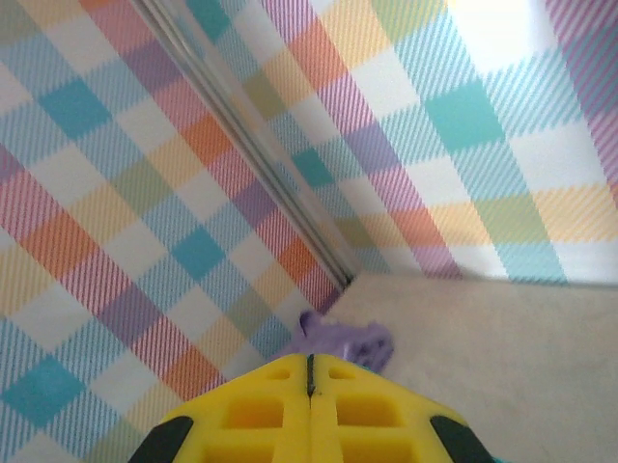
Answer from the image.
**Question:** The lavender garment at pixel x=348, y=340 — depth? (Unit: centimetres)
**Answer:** Estimated at 67.1 centimetres.

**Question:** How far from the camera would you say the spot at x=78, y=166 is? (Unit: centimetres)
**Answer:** Its depth is about 67.3 centimetres.

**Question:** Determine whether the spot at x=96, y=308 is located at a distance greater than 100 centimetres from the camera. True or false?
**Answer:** false

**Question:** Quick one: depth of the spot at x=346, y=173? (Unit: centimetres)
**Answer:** Close to 73.9 centimetres.

